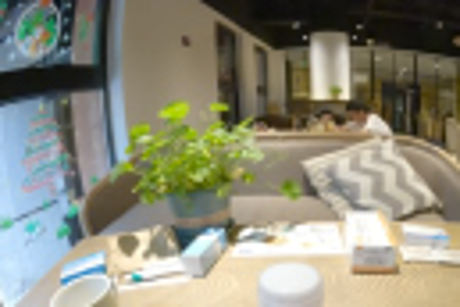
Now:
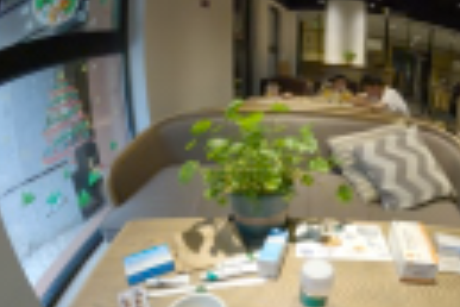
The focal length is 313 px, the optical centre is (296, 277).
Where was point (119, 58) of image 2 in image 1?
[99, 94]
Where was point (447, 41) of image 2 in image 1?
[431, 67]
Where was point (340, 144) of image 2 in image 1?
[315, 165]
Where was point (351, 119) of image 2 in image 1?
[325, 140]
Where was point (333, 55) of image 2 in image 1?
[319, 91]
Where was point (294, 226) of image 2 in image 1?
[238, 230]
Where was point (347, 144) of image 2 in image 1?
[322, 164]
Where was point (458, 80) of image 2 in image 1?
[447, 108]
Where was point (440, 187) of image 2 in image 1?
[422, 198]
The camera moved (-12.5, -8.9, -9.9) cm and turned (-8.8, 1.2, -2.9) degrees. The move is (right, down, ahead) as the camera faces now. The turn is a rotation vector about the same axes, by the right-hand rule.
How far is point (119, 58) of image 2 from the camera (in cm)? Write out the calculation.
Same point in image 1: (99, 94)
Lens distortion: too large to triangulate
Estimated depth ~ 125.1 cm
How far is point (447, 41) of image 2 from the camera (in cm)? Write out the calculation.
Same point in image 1: (431, 67)
Lens distortion: too large to triangulate
Estimated depth ~ 422.5 cm
